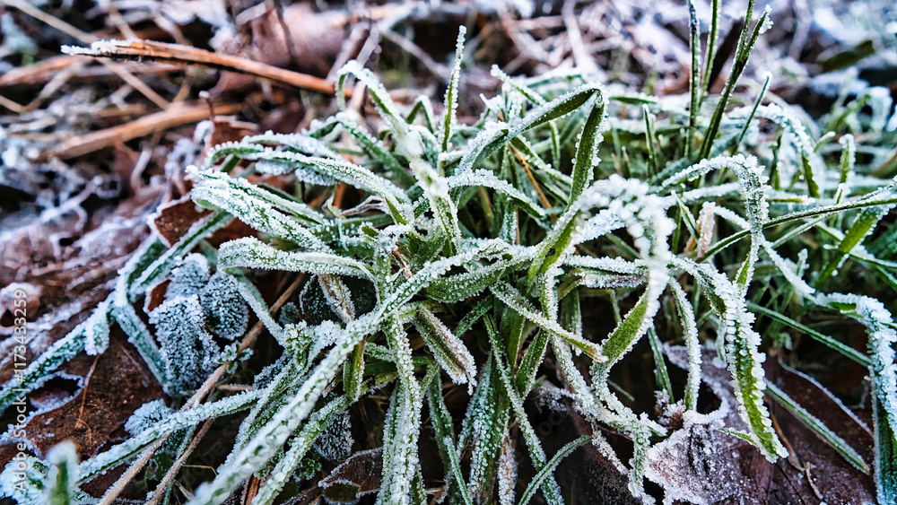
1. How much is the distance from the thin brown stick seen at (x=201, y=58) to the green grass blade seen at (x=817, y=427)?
approximately 24.8 centimeters
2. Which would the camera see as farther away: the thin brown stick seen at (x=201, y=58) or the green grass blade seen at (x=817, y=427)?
the thin brown stick
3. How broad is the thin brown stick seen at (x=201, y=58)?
approximately 0.5 centimeters
